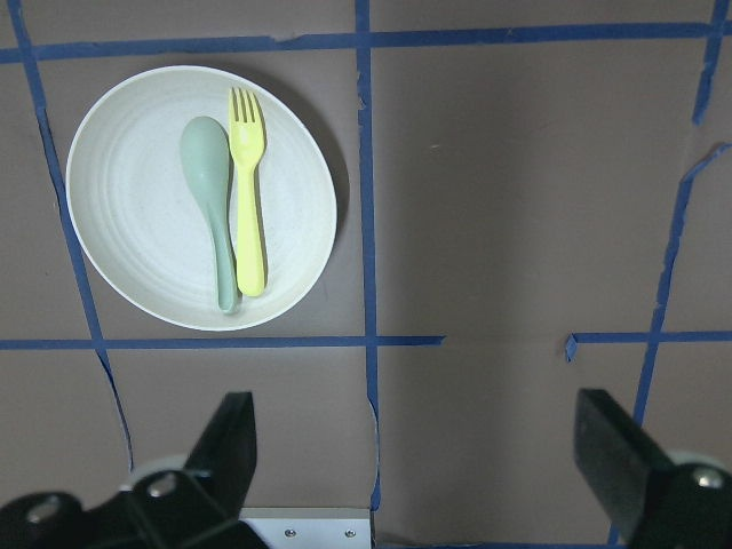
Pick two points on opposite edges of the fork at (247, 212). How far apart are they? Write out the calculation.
Physical span: about 15.4 cm
Edge pixels: (247, 90), (247, 295)
Span in pixels = 295 - 90 = 205 px
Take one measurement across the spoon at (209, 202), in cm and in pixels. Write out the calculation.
Physical span: about 14.6 cm
Edge pixels: (200, 116), (220, 308)
Span in pixels = sqrt((220 - 200)^2 + (308 - 116)^2) = 193 px
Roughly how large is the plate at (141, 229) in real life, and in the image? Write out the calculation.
Physical span: about 19.3 cm
Edge pixels: (68, 198), (334, 198)
Span in pixels = 334 - 68 = 266 px
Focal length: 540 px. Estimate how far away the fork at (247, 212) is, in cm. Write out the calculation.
Depth = focal length * physical span / span in pixels = 540 * 15.4 / 205 = 40.6 cm
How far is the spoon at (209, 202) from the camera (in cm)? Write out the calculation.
Depth = focal length * physical span / span in pixels = 540 * 14.6 / 193 = 40.8 cm
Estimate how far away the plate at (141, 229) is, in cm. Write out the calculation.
Depth = focal length * physical span / span in pixels = 540 * 19.3 / 266 = 39.2 cm
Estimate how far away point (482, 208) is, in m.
0.410
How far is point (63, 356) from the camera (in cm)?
47.2
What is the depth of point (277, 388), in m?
0.479
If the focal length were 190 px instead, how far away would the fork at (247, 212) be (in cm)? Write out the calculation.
Depth = focal length * physical span / span in pixels = 190 * 15.4 / 205 = 14.3 cm
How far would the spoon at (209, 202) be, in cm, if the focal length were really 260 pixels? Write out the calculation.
Depth = focal length * physical span / span in pixels = 260 * 14.6 / 193 = 19.7 cm
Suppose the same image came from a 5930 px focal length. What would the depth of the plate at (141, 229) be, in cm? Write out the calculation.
Depth = focal length * physical span / span in pixels = 5930 * 19.3 / 266 = 430.3 cm
